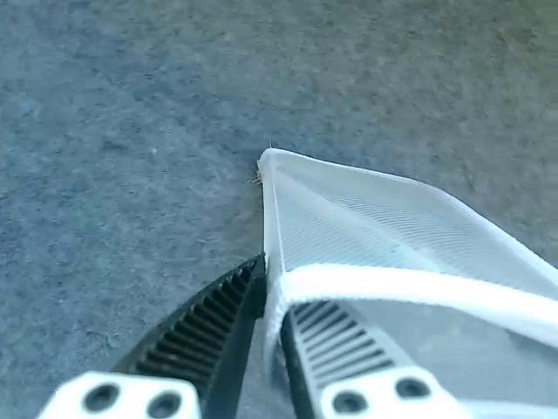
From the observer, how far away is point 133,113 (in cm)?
29.6

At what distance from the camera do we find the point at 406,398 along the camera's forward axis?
0.247 feet

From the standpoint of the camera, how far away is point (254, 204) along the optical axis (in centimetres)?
28.9

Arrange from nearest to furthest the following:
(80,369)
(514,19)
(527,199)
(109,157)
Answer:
1. (80,369)
2. (109,157)
3. (527,199)
4. (514,19)

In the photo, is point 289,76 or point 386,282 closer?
point 386,282

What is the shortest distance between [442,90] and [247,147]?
0.17 m

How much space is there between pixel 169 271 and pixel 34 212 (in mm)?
102

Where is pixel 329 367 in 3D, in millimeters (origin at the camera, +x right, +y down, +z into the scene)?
(11, 35, 88)

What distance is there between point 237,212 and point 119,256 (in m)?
0.09

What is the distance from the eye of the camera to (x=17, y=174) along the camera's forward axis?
0.913 ft

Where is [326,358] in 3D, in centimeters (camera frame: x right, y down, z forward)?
(1.1, 3.4, 9.1)

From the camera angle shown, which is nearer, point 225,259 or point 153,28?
point 225,259

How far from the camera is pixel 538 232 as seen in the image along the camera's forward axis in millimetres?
306

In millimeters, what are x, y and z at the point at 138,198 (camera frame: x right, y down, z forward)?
(-100, -8, 283)

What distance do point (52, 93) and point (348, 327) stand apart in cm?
29.1

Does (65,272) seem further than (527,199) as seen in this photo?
No

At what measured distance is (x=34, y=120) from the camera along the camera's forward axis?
0.29m

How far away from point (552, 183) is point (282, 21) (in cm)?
25.4

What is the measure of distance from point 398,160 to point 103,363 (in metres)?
0.26

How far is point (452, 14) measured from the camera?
342mm

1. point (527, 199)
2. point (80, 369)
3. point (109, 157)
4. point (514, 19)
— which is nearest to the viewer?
point (80, 369)

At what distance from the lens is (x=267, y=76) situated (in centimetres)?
31.3

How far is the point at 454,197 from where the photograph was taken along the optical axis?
1.001 ft
